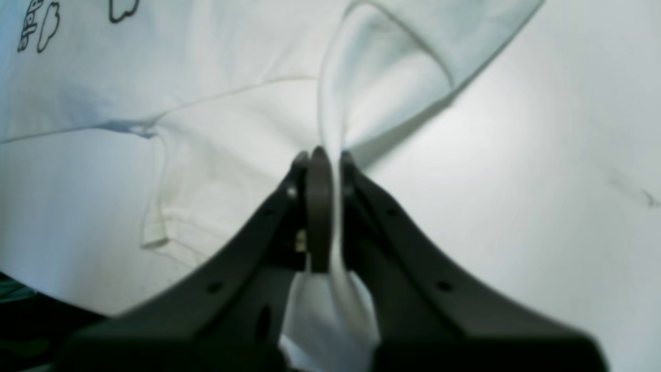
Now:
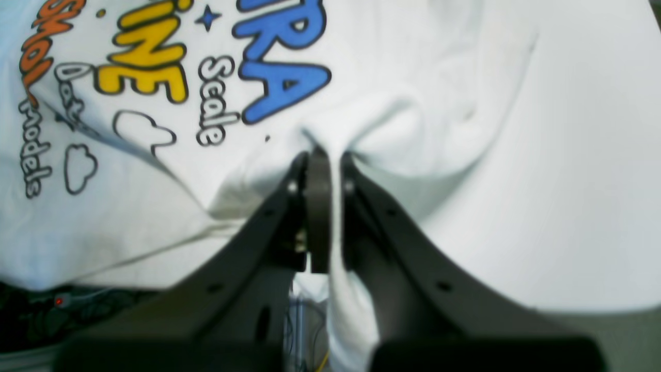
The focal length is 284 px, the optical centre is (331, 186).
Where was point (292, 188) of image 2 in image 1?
on the gripper
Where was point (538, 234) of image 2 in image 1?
out of view
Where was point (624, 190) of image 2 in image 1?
out of view
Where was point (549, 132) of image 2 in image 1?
out of view
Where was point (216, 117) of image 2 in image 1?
moved
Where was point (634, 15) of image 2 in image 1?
out of view
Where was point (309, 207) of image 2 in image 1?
on the gripper
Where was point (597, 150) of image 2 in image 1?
out of view
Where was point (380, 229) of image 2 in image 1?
on the gripper
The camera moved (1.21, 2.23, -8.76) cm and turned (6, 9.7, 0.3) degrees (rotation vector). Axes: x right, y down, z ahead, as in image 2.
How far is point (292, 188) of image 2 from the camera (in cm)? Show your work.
Same point in image 1: it moves with the camera, so can't triangulate
Depth ~ 9.4 cm
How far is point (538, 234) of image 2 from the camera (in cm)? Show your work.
Same point in image 1: out of view, so can't triangulate
Depth ~ 17.8 cm
